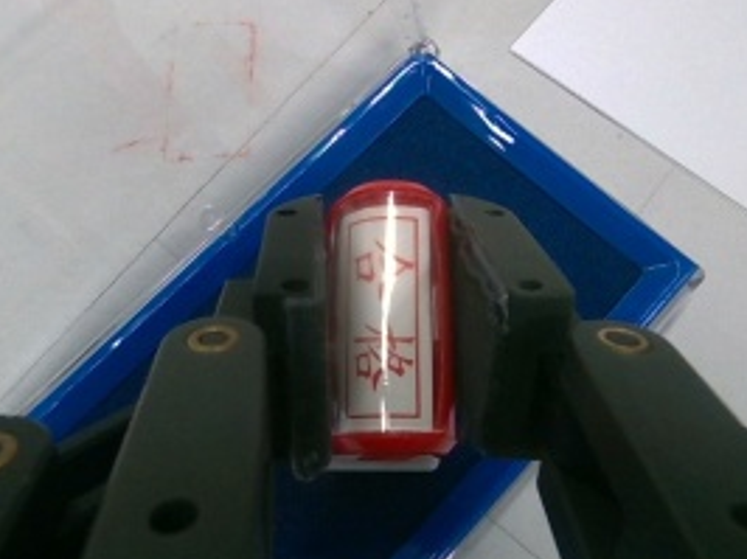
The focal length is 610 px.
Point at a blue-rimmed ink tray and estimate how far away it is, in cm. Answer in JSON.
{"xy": [374, 526], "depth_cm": 12.4}
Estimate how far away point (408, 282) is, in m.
0.10
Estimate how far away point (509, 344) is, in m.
0.08
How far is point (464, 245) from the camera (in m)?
0.10
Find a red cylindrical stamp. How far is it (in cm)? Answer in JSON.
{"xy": [388, 228], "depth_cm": 10.7}
